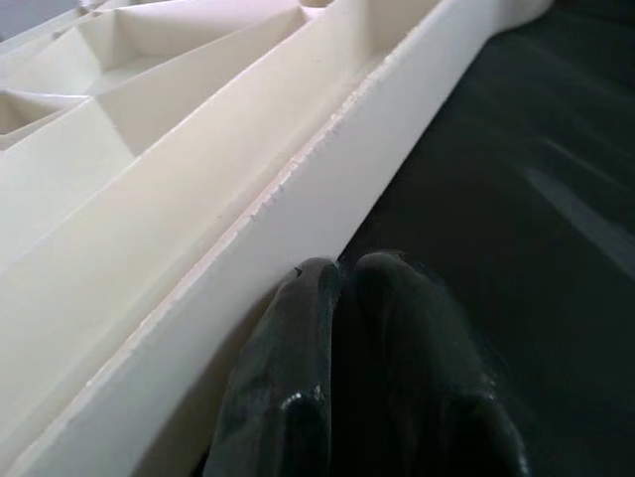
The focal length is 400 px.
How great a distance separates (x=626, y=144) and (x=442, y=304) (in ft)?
0.359

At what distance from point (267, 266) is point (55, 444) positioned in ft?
0.147

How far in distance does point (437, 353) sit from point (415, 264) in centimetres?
2.4

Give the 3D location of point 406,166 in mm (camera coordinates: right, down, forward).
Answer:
(31, -24, 140)

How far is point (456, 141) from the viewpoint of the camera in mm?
143

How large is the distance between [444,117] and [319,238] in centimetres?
9.0

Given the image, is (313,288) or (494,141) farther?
(494,141)

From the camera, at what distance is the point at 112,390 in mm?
63

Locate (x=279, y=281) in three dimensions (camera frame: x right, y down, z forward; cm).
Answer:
(-0.8, 1.0, 8.9)

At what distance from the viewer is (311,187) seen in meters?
0.092

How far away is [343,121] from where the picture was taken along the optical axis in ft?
0.316

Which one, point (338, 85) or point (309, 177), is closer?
point (309, 177)

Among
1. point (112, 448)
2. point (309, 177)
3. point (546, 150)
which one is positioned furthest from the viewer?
point (546, 150)

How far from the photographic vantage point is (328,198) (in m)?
0.100

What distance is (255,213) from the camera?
80mm

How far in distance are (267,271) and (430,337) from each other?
1.45 inches

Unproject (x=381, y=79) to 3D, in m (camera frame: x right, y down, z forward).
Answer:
(0.018, -0.041, 0.108)

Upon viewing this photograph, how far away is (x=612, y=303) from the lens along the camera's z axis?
92mm

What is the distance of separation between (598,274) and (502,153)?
0.176 ft

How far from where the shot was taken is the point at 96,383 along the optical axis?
0.062 metres

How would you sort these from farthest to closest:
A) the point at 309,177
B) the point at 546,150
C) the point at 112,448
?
the point at 546,150
the point at 309,177
the point at 112,448

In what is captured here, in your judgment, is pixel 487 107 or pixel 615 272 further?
pixel 487 107

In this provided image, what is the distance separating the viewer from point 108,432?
2.53 inches
